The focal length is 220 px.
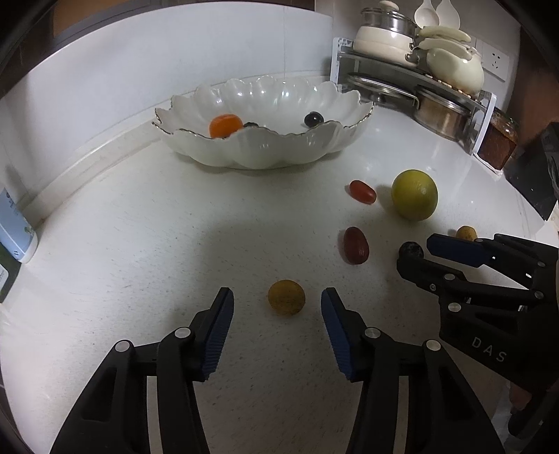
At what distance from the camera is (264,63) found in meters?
0.355

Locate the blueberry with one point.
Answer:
(411, 250)

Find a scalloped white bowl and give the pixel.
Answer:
(266,150)

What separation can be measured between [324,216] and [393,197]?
0.228ft

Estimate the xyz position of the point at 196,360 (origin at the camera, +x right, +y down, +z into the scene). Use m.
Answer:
(-0.028, 0.043, 0.063)

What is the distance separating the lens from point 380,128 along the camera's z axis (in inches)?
12.92

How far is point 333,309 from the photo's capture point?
9.3cm

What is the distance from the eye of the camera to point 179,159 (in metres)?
0.258

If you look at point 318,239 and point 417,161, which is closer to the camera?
point 318,239

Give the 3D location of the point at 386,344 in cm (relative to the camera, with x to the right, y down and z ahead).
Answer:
(4.0, 4.0, 6.4)

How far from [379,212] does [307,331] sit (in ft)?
0.435

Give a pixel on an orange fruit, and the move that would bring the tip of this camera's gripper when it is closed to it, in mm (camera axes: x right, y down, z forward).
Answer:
[225,126], offset (-63, -172, 105)

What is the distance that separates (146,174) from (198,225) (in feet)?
0.465

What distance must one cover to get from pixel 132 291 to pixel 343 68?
25.07 inches

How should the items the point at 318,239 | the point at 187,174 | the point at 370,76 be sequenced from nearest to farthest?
the point at 318,239 → the point at 187,174 → the point at 370,76

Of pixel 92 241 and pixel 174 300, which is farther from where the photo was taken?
pixel 92 241

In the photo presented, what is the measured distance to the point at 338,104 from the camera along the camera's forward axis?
27.5cm

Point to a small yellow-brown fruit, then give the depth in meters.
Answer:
(287, 298), 0.123 meters

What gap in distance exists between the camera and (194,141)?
0.160 m

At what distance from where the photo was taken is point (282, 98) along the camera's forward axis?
1.063 ft

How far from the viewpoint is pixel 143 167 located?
25.4cm
